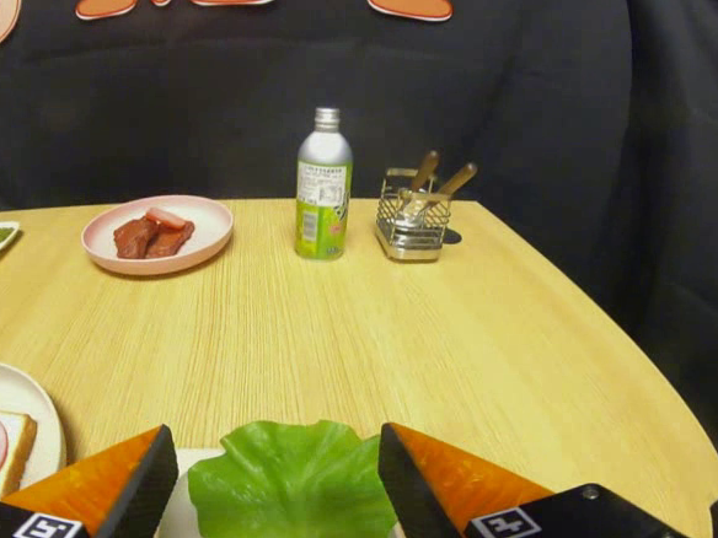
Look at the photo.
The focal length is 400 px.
**Question:** How far away does the green lettuce leaf sit from the point where this was shot? Use millimetres. Digits only.
**Answer:** 168

**Question:** At which pixel can you see a green drink bottle, and how far away, in millimetres?
**Answer:** 323,186, 432 millimetres

**Question:** distance camera the spot at 253,370
Use millimetres. Digits only.
**Answer:** 311

**Question:** What's the distance from my viewpoint to the wooden table at pixel 341,343? Use millimetres. Digits only.
**Answer:** 355

**Question:** Looking at this photo, what's the depth of the spot at 128,388? Use millimetres. Digits only.
**Answer:** 266

